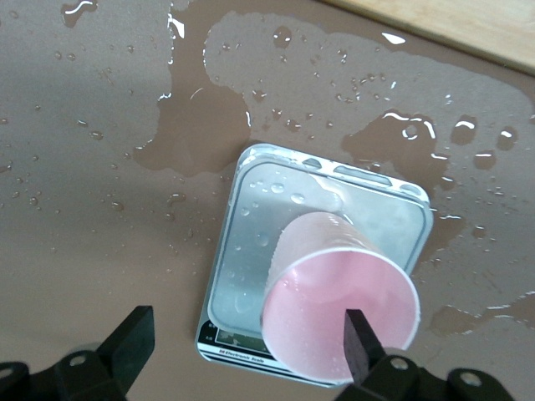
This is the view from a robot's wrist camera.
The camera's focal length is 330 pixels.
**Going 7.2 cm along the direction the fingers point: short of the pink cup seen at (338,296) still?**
No.

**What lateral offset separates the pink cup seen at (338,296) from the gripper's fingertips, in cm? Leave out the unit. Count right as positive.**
5.6

